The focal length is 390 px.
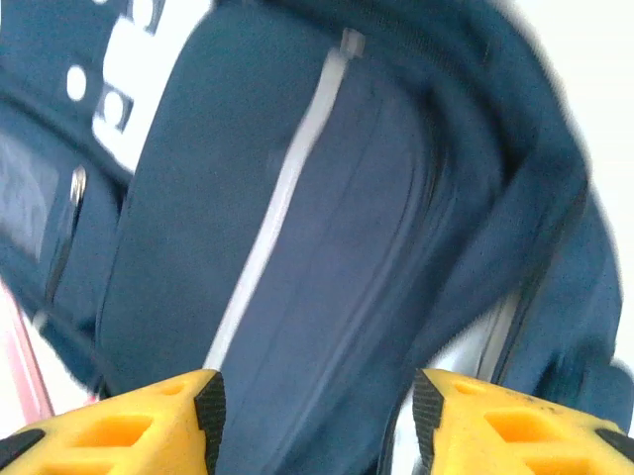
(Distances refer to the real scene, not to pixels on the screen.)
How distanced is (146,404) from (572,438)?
0.073m

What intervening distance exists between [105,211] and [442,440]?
9.67 inches

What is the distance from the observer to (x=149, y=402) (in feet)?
0.241

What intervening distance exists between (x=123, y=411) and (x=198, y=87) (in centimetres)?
16.4

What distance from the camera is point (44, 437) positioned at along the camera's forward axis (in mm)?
62

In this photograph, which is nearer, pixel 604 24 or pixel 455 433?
pixel 455 433

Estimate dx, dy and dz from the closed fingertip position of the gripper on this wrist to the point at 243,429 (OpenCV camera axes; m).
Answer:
(-0.041, 0.068, 0.118)

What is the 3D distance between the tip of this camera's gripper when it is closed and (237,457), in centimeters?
15.8

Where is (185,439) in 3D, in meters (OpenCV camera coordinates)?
(-0.024, 0.036, 0.071)

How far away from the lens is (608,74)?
15.7 centimetres

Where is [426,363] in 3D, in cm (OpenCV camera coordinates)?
(4.9, 5.5, 17.6)

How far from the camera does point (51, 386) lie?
39.7 centimetres

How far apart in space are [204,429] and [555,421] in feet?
0.218

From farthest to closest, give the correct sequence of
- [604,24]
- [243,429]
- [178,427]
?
1. [243,429]
2. [604,24]
3. [178,427]

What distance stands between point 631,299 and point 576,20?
119 mm

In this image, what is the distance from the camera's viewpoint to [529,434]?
0.070m

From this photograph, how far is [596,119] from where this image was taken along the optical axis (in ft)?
0.528

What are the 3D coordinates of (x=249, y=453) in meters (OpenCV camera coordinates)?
(-0.037, 0.116, 0.212)

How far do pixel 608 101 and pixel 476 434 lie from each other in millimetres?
162

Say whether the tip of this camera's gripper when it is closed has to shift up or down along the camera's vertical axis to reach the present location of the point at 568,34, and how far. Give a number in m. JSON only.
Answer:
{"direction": "up", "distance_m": 0.122}

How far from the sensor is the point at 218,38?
0.610ft

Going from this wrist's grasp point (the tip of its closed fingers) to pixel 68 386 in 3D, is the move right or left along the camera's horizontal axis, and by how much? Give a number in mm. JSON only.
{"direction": "left", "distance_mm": 245}

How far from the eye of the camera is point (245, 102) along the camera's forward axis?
0.180 m

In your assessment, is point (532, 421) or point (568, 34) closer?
point (532, 421)

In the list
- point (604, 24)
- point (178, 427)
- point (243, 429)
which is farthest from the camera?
point (243, 429)

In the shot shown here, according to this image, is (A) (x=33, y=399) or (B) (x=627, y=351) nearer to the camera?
(B) (x=627, y=351)

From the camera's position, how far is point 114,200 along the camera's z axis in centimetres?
24.6
